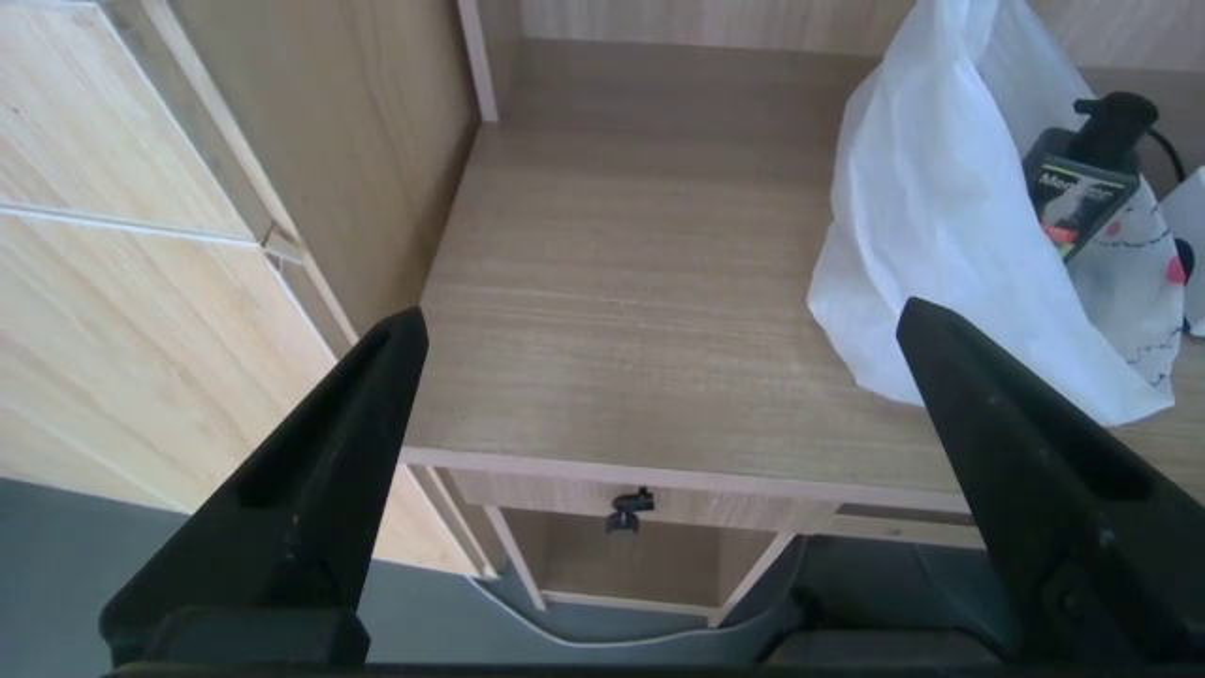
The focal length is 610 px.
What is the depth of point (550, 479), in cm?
41.6
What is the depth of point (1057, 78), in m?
0.449
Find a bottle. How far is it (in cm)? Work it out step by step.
Position in the image: (1081, 162)
Edges: (1055, 129), (1127, 201)
Apparent span = √((1127 - 1055)² + (201 - 129)²) = 102 px
Physical span ≈ 6.3 cm
Depth = focal length × physical span / apparent span = 610 × 6.3 / 102 = 37.7 cm
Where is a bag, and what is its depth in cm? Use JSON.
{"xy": [934, 238], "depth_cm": 35.4}
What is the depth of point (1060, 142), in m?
0.387
